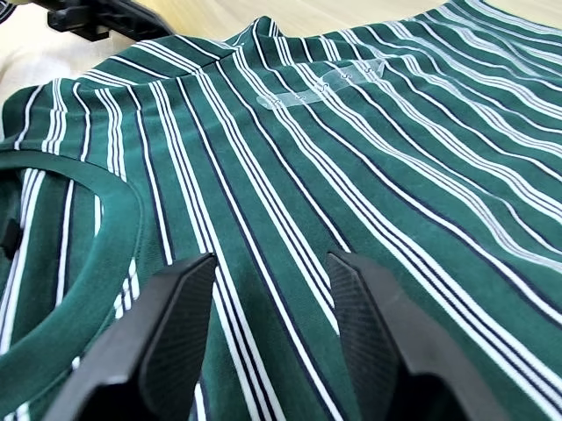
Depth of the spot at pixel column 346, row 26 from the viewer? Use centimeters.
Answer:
Approximately 27.3 cm
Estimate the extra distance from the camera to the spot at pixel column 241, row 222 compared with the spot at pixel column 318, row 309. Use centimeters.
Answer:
Approximately 2.8 cm
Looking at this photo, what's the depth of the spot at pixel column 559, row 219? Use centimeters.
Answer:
Approximately 12.6 cm
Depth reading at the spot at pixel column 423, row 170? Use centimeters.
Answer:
Approximately 15.3 cm
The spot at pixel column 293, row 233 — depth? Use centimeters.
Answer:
Approximately 13.6 cm
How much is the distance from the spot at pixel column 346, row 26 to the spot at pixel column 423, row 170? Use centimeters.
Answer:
Approximately 21.1 cm
